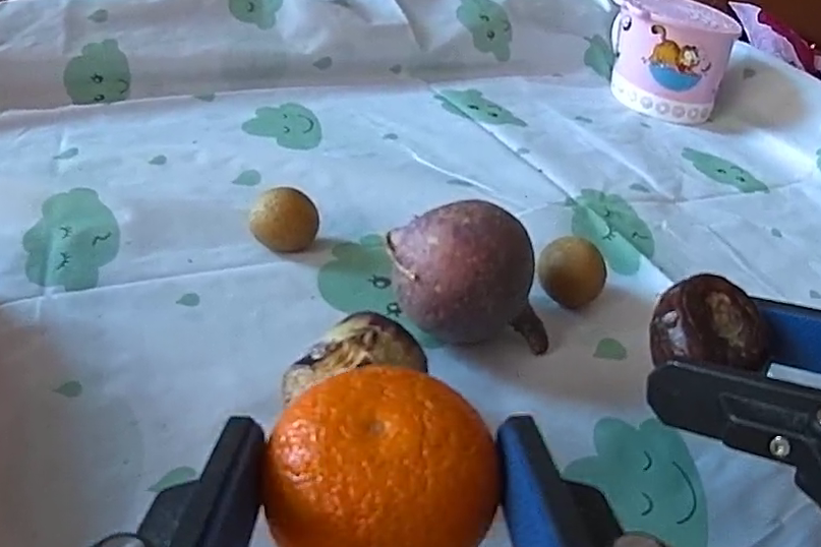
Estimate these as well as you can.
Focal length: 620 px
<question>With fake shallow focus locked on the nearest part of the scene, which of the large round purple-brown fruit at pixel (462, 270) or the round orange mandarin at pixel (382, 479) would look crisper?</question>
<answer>the round orange mandarin</answer>
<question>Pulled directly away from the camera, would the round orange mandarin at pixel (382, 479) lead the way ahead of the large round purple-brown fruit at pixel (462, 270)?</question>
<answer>no</answer>
